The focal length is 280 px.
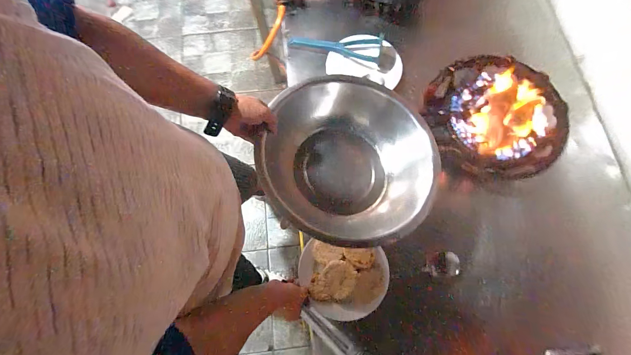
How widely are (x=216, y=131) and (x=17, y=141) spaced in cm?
31.0

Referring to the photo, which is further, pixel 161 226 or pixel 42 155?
pixel 161 226

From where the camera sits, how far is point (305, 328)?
116.4cm

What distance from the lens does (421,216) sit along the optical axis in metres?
0.484

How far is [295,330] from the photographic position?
1166 millimetres

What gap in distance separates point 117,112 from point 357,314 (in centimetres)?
57.2

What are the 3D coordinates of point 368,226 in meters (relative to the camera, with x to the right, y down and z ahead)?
(0.094, 0.087, 0.504)

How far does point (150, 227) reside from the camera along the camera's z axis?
8.92 inches

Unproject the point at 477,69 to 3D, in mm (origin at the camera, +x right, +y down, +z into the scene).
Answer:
(396, -264, 696)

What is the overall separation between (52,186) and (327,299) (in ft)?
1.809

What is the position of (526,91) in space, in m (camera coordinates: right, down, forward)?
(0.480, -0.196, 0.649)

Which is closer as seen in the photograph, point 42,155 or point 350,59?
point 42,155

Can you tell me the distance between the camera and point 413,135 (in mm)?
529

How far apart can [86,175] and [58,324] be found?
8.8 centimetres

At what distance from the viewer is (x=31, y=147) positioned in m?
0.161

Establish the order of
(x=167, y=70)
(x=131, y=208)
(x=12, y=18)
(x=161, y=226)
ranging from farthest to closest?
(x=167, y=70) > (x=161, y=226) > (x=131, y=208) > (x=12, y=18)

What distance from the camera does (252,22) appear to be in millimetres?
1516

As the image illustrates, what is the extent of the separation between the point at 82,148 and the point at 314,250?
1.681 ft

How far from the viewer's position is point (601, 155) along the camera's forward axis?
766mm

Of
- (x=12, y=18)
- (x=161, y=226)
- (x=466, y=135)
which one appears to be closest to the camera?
(x=12, y=18)

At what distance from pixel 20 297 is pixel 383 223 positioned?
44.2 centimetres

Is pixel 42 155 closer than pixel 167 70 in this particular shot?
Yes

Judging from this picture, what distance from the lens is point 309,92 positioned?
22.20 inches
